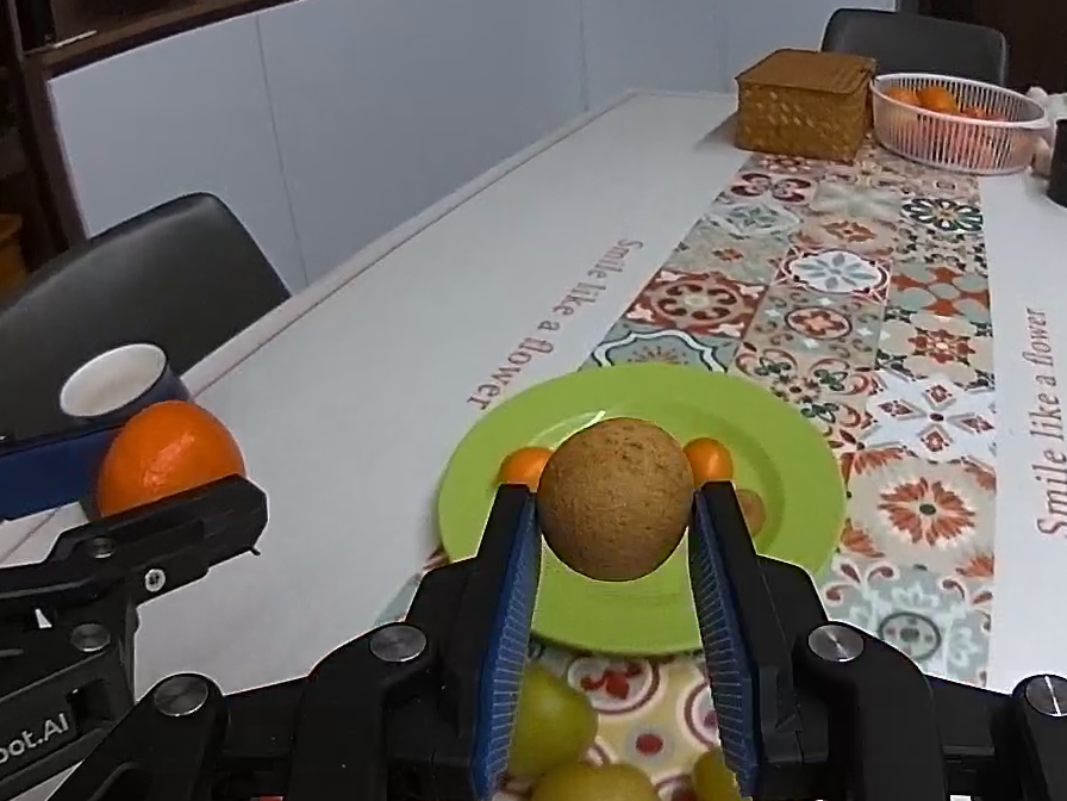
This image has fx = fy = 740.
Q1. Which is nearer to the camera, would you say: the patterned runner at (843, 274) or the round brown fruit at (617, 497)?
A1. The round brown fruit

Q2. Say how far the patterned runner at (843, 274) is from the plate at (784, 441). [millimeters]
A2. 258 millimeters

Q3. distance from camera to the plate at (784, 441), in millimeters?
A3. 415 millimeters

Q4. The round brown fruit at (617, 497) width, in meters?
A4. 0.024 meters

